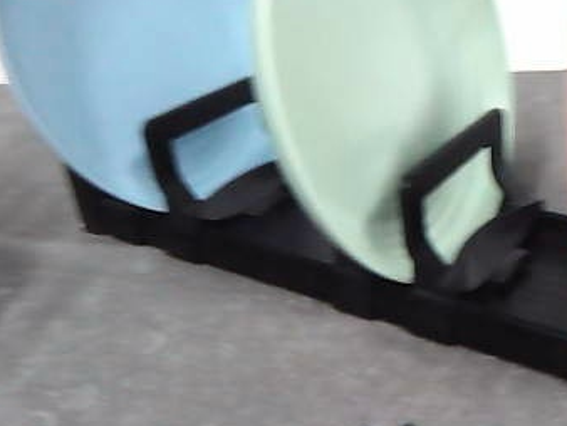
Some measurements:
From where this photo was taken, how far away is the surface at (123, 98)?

around 46.3 centimetres

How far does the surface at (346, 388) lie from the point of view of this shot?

around 32.7 centimetres

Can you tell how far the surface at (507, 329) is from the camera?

around 32.1 centimetres

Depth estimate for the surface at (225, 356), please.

around 35.8 centimetres

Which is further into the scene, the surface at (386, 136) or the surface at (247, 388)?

the surface at (386, 136)

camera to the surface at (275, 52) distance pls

around 30.9 centimetres

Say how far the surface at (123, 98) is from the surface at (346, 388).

around 23.0 centimetres

